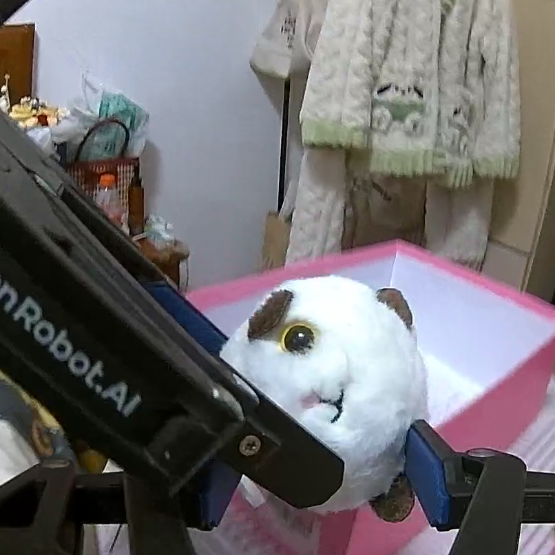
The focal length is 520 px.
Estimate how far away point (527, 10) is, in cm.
107.0
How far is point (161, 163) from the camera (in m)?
1.40
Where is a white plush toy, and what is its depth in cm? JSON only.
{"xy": [330, 390], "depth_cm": 13.5}
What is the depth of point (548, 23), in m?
1.04
